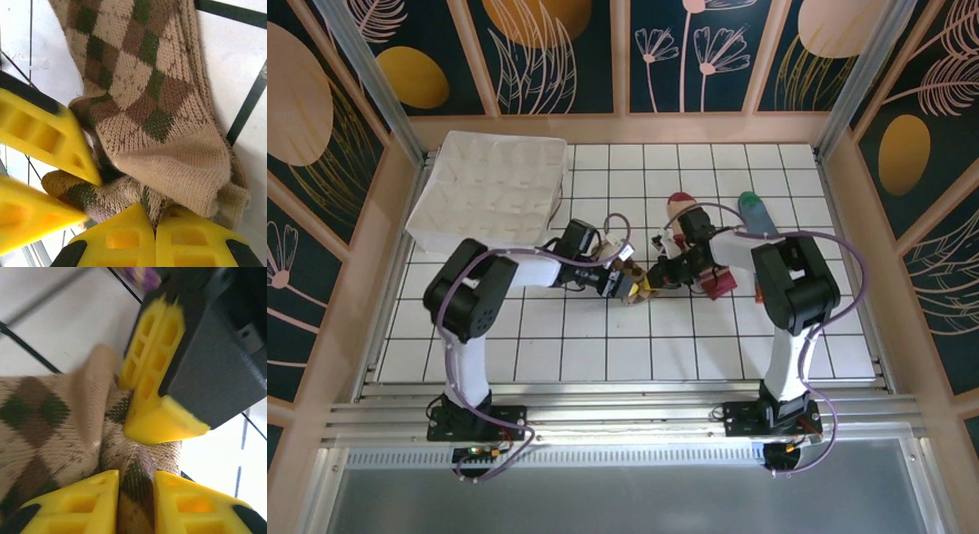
The camera is separated from the argyle sock at [144, 100] by 9 centimetres.
The point at [250, 150] has a depth from the camera of 7 centimetres.
The point at [68, 151] is at a depth of 10 centimetres.
The vector from the point at [243, 139] to the argyle sock at [144, 100] has a length of 4 centimetres.
